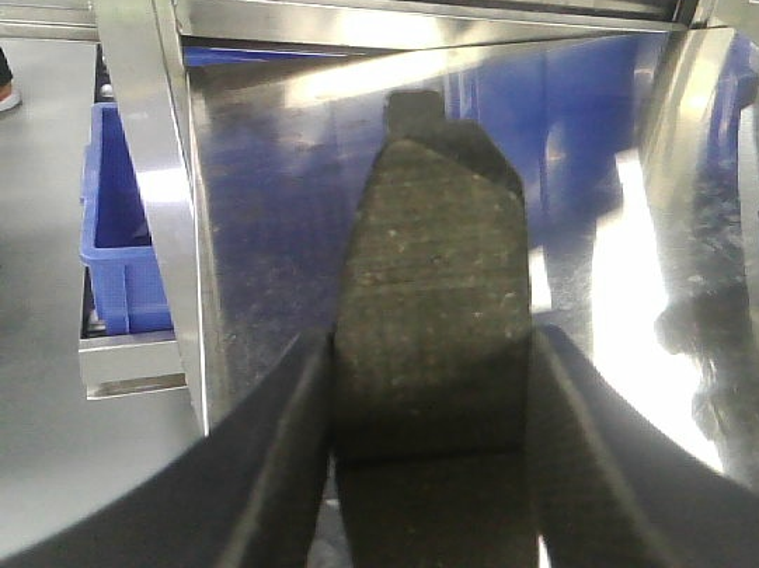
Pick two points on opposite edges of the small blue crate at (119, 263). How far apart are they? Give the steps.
Real span ≈ 29.5 cm
Opposite edges: (89, 144), (137, 331)
Span in the image = √((137 − 89)² + (331 − 144)²) = 193 px
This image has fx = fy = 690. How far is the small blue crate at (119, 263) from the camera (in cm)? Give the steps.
Depth = focal length × real span / span in the image = 690 × 29.5 / 193 = 105.5 cm
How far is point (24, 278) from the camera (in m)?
1.564
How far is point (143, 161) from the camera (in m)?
0.666
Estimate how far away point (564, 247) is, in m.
0.492
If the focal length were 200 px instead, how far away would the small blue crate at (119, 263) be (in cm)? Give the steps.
Depth = focal length × real span / span in the image = 200 × 29.5 / 193 = 30.6 cm
